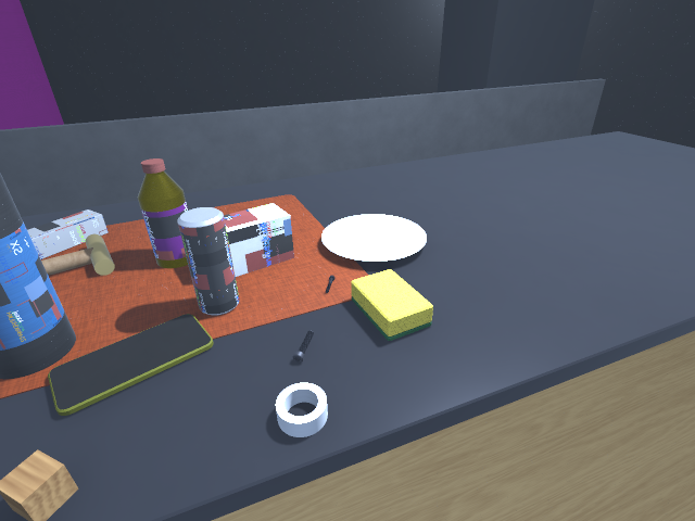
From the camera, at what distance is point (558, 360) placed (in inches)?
17.71

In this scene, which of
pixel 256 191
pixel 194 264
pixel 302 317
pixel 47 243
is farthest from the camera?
pixel 256 191

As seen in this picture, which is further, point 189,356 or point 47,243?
point 47,243

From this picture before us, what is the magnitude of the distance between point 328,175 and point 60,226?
57.6 cm

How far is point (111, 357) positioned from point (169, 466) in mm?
167

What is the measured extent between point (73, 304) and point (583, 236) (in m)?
0.814

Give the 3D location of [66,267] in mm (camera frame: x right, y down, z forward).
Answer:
(-435, 11, 626)

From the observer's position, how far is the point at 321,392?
0.393 m

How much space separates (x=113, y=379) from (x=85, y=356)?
6.1 centimetres

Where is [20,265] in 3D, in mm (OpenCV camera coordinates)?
(-331, 5, 408)

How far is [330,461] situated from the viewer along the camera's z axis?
1.184 ft

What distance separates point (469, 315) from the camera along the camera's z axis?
0.523m

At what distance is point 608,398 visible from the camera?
1.437 meters

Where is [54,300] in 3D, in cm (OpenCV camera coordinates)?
(-33.1, 4.5, 45.7)

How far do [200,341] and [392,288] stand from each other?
24.3 centimetres

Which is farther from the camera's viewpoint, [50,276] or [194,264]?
[50,276]

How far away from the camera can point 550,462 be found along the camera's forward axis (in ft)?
4.044

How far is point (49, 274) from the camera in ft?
2.025

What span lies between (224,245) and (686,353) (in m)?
1.930

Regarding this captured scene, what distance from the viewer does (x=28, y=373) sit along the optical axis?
0.444m

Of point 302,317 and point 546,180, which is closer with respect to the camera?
point 302,317

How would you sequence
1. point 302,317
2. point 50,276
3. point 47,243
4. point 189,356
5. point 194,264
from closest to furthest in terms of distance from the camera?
point 189,356 < point 194,264 < point 302,317 < point 50,276 < point 47,243

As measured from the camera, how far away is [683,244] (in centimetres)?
67.5
